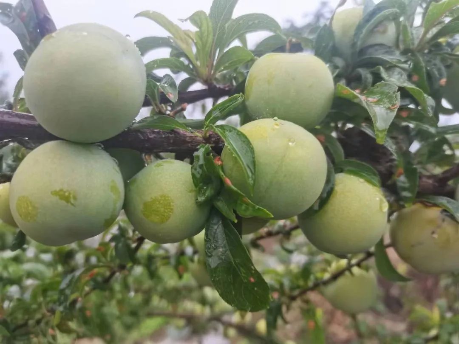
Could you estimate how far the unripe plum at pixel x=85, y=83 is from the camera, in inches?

Around 8.5 in

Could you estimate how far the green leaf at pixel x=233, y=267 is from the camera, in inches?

Around 9.4 in

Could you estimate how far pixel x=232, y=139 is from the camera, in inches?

Around 8.9 in

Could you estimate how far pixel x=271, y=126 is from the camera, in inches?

Around 9.4 in

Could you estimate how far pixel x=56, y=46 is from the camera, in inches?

Around 8.5 in

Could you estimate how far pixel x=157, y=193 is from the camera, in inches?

Around 9.4 in

